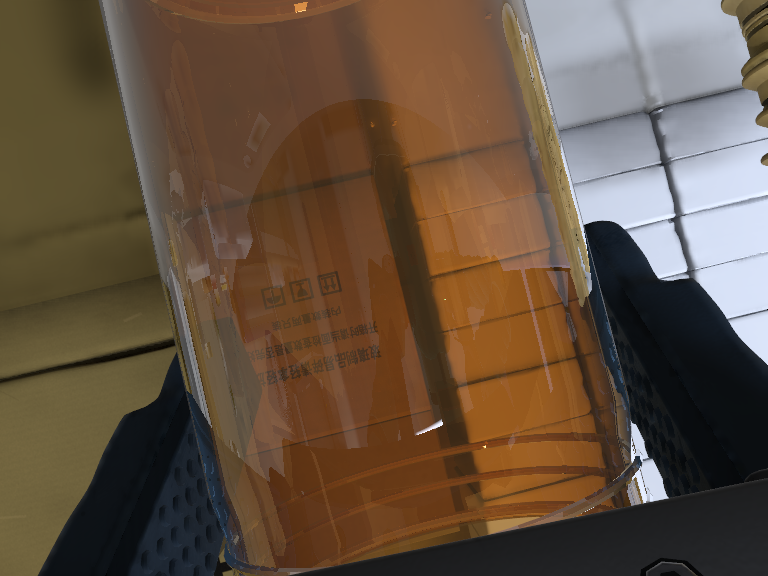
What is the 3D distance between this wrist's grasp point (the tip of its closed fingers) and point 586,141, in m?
0.461

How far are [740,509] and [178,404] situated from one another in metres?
0.093

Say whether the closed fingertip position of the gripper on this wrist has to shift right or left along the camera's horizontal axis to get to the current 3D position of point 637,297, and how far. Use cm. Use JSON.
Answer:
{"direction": "right", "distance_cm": 3.5}

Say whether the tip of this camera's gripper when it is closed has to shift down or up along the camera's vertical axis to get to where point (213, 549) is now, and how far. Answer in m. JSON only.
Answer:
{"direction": "down", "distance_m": 0.037}

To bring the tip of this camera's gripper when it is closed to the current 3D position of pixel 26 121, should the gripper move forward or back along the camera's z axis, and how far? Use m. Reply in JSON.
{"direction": "forward", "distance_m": 0.155}

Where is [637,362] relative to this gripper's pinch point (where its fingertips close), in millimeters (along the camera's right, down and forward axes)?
(31, 5, -49)

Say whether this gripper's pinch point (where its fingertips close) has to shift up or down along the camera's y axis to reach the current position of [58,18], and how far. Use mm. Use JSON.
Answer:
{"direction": "up", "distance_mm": 92}

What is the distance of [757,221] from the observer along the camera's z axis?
571 millimetres

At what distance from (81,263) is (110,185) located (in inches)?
9.25

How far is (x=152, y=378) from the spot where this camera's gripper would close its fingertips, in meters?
0.702

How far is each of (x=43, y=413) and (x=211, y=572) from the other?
29.94 inches

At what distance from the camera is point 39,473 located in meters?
0.782

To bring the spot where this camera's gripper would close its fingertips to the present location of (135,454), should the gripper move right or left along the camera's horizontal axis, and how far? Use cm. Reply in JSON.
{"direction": "left", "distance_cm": 4.4}

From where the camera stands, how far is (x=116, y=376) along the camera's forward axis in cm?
79.8

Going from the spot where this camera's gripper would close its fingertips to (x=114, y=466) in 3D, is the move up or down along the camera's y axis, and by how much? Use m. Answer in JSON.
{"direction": "down", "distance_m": 0.023}

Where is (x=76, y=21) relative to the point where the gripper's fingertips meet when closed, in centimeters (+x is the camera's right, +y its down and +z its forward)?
(-10.5, -9.3, 8.5)

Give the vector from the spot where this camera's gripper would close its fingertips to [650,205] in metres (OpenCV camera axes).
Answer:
(0.204, -0.070, 0.415)

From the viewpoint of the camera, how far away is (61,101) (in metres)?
0.296

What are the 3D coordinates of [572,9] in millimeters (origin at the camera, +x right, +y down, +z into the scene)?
(86, -127, 331)

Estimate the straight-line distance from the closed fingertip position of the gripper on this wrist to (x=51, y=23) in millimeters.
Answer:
167
